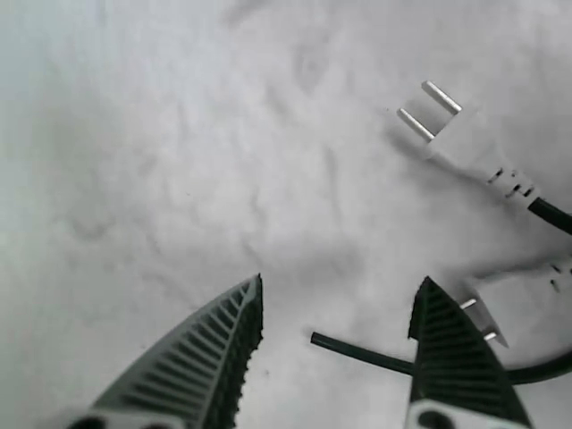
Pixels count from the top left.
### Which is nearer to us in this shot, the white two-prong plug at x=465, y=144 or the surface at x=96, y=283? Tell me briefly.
It's the white two-prong plug at x=465, y=144.

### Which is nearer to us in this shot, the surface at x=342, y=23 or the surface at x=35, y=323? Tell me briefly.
It's the surface at x=342, y=23.

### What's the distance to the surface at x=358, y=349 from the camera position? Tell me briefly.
The camera is 5.3 inches from the surface at x=358, y=349.

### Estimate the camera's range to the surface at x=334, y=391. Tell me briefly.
It's about 5.4 inches away.

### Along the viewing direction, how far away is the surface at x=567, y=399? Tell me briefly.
That's 5.1 inches.

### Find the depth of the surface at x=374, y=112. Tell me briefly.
It's roughly 5.2 inches from the lens.

